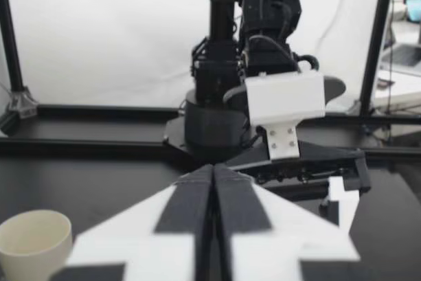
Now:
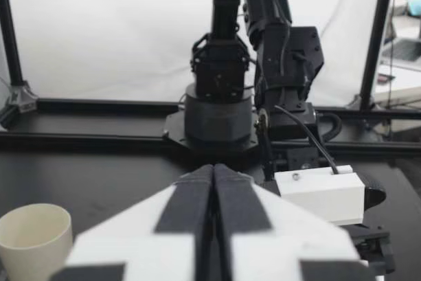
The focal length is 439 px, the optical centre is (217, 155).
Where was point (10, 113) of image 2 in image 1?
[11, 119]
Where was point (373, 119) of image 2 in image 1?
[373, 124]
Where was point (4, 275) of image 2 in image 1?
out of view
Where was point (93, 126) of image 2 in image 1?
[94, 132]
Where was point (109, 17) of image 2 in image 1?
[109, 23]
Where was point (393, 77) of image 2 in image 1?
[392, 83]
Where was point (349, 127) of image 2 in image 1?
[349, 132]
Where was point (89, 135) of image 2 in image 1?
[89, 141]
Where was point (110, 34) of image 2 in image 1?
[110, 40]
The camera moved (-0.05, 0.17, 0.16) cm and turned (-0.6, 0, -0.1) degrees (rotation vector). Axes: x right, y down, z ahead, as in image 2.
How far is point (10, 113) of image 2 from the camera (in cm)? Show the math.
Match in image 1: (11, 119)
Lens distortion: small
Without the rotation = (11, 119) rotated by (0.6, 0, 0.1) degrees = (11, 114)
Parallax in x = 11 - 10 = 1 px, too small to triangulate
Depth by eye ≈ 75.7 cm
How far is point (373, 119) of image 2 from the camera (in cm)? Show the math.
Match in image 1: (373, 124)
Lens distortion: small
Without the rotation = (373, 124) rotated by (0.6, 0, 0.1) degrees = (373, 120)
Parallax in y = 120 - 119 = 1 px, too small to triangulate
Depth by eye ≈ 85.1 cm
